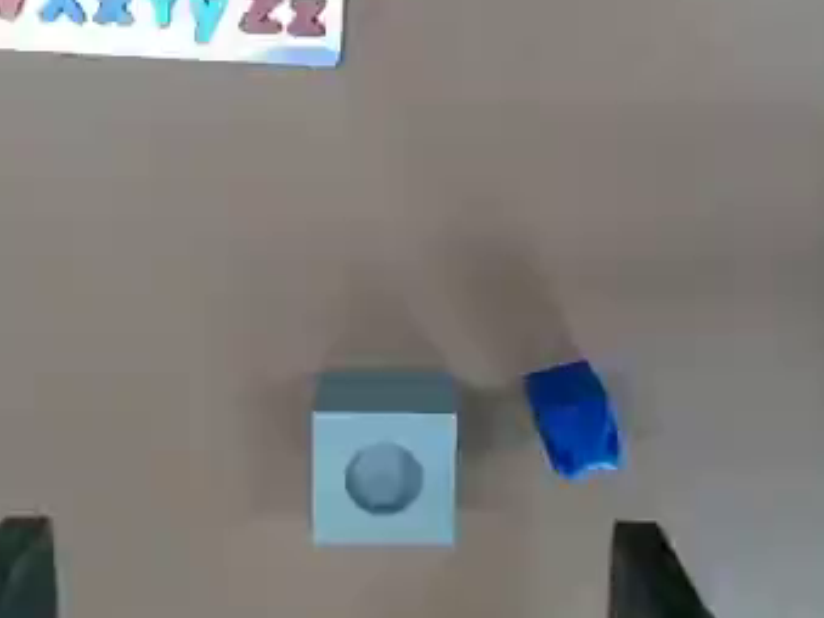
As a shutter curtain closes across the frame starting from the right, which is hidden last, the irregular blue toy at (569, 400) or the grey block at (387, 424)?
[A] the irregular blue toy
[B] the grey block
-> B
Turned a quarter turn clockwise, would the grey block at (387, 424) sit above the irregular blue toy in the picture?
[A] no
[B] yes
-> B
